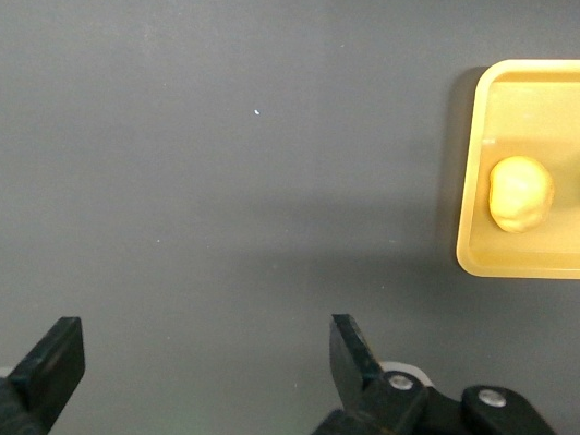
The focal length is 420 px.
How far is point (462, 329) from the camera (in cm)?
56.8
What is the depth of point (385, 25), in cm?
49.7
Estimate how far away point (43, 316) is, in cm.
59.7
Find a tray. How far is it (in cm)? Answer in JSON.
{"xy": [524, 93], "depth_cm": 50.1}
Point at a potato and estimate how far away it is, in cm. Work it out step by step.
Pixel: (520, 194)
Edges: (521, 156), (521, 231)
Apparent size = 231 − 156 = 75 px
Physical size ≈ 8.8 cm
Distance = focal length × physical size ÷ apparent size = 420 × 8.8 ÷ 75 = 49.3 cm
